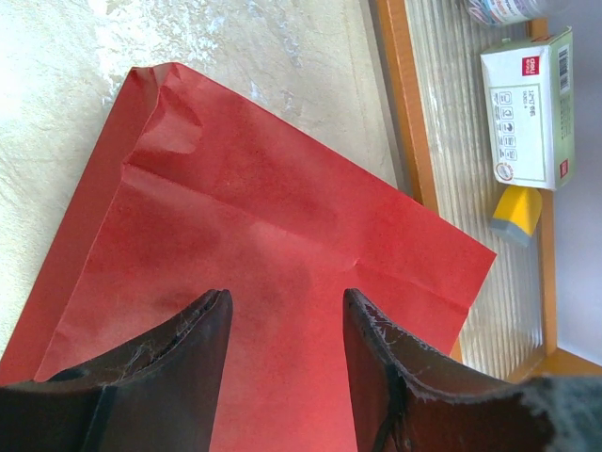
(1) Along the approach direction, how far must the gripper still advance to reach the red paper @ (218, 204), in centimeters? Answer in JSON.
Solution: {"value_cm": 3.5}
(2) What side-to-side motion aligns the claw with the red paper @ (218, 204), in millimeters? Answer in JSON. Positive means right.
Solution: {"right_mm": -28}
